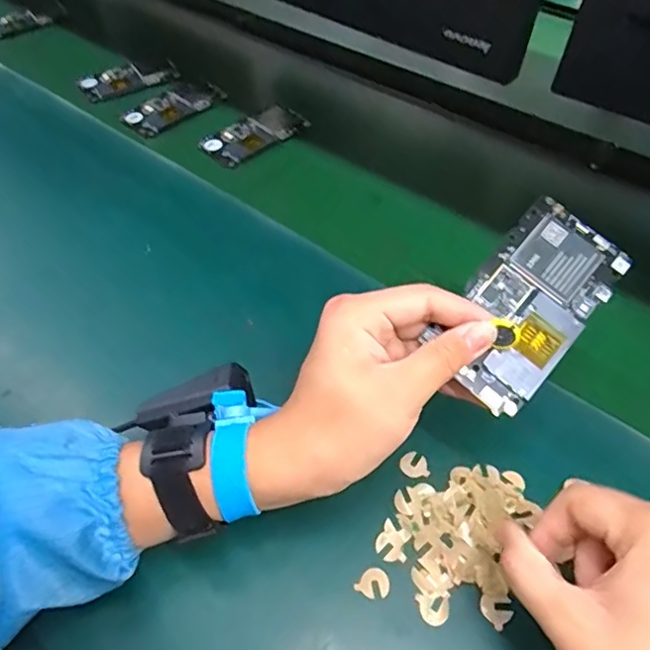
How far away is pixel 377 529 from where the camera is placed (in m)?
0.348

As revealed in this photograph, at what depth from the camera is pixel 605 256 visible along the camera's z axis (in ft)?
1.085

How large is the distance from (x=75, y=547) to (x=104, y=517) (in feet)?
0.062

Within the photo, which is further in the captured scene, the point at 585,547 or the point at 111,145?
the point at 111,145

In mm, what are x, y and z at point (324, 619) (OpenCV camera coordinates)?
(0, 171, 321)

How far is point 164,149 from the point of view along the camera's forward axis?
631 mm

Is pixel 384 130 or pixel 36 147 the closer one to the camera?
pixel 36 147

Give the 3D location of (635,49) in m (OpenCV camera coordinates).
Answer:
(0.285, -0.253, 0.508)

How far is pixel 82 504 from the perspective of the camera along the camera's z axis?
28.3 centimetres

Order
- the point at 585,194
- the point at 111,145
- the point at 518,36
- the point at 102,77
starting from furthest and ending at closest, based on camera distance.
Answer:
the point at 102,77 > the point at 585,194 > the point at 518,36 > the point at 111,145

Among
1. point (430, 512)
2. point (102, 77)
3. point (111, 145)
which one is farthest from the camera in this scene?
point (102, 77)

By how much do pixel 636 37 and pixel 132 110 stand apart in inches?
21.54

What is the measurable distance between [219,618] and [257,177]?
0.450 m

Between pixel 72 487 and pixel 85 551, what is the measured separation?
0.033m

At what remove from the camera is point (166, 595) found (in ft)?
1.086

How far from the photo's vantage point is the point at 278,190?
2.072ft

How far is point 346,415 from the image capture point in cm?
28.1

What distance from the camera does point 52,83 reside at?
2.615ft

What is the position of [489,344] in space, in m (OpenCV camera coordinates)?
(0.089, 0.010, 0.300)

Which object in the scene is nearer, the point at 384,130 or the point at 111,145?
the point at 111,145

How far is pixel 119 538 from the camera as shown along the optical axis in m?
0.296

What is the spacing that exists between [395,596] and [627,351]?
0.848 feet

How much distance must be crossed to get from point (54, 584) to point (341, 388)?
0.180 m
